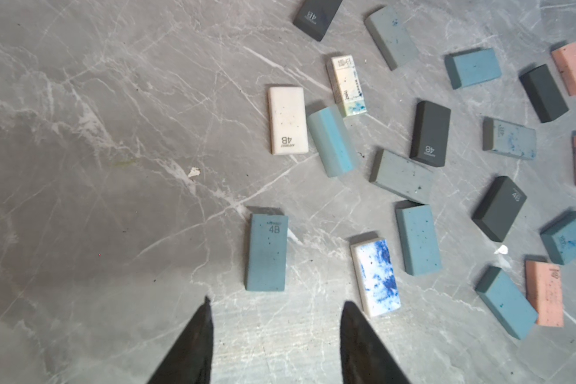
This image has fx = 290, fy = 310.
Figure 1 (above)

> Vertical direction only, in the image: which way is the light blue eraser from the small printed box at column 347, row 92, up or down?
Down.
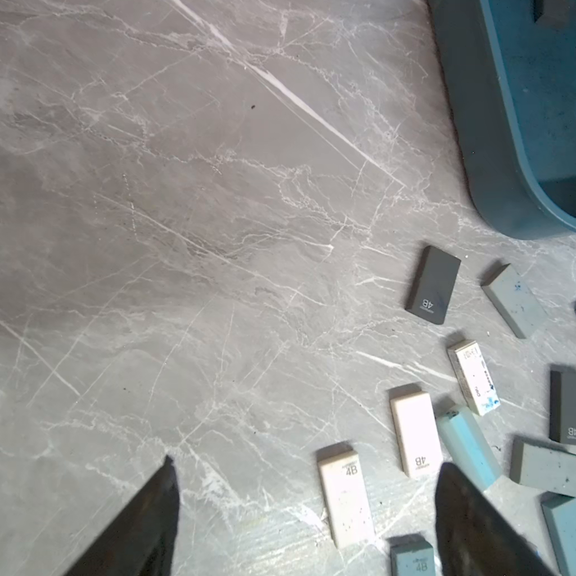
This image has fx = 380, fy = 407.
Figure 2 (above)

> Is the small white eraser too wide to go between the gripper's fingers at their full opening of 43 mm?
No.
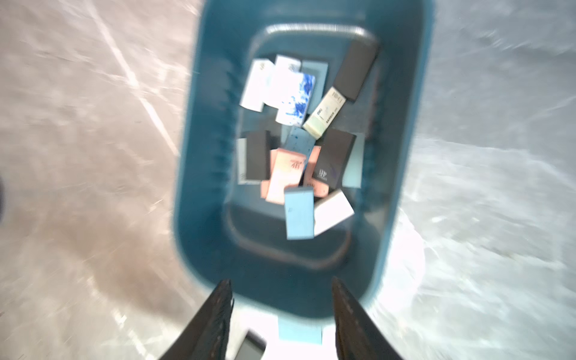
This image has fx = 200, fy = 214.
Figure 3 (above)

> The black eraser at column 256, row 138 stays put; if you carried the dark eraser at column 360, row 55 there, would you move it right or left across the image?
Left.
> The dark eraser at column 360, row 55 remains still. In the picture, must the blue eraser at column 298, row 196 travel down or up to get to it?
Up.
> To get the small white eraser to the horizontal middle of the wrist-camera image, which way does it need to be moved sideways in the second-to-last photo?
Left.
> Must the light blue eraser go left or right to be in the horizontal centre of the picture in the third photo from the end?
Left.
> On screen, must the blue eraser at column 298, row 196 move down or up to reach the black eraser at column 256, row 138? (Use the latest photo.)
Up.
